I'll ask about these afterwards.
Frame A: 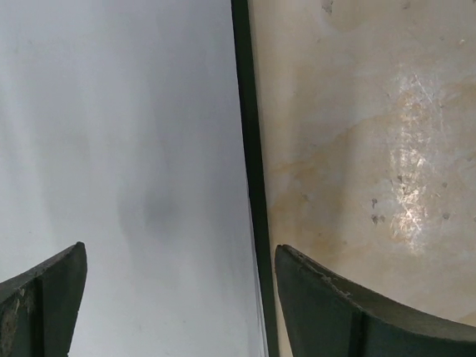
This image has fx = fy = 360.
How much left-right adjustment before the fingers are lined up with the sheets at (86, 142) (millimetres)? 45 millimeters left.
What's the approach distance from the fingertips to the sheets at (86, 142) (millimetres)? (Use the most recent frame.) Approx. 53 millimeters.
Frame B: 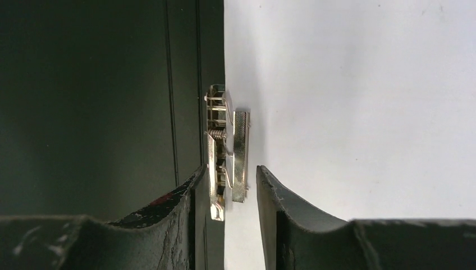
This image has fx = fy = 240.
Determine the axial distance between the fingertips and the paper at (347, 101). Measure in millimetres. The paper at (347, 101) is 38 millimeters ahead.
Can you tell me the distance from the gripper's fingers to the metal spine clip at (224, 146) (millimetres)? Roughly 30 millimeters.
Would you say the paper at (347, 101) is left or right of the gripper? From what I can see, right.
